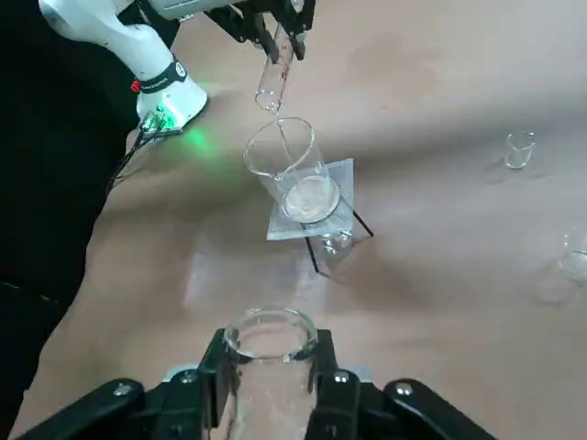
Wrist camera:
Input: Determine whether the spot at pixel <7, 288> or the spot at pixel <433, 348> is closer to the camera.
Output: The spot at pixel <433, 348>
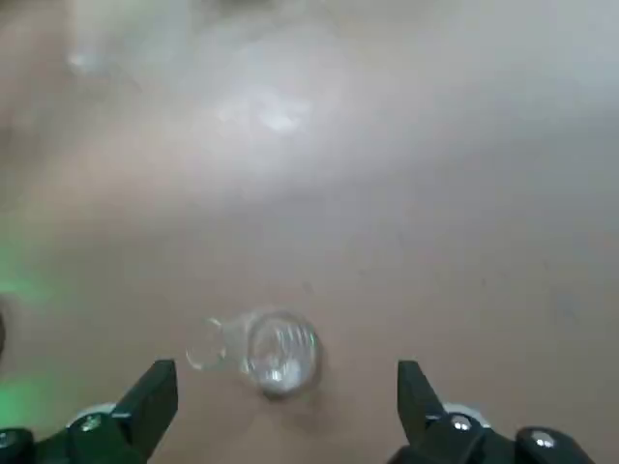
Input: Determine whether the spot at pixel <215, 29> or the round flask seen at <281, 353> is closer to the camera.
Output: The round flask seen at <281, 353>
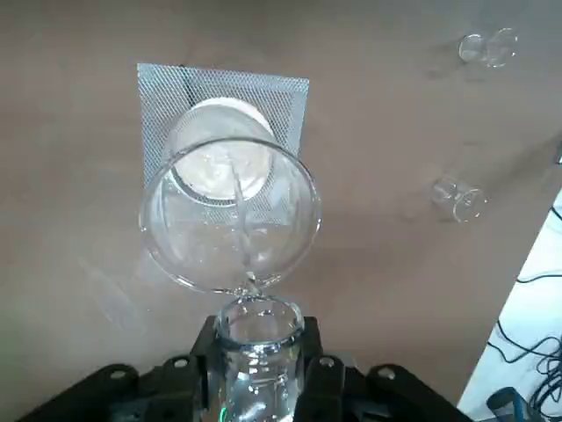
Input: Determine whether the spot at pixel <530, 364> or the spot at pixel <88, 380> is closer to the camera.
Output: The spot at pixel <88, 380>
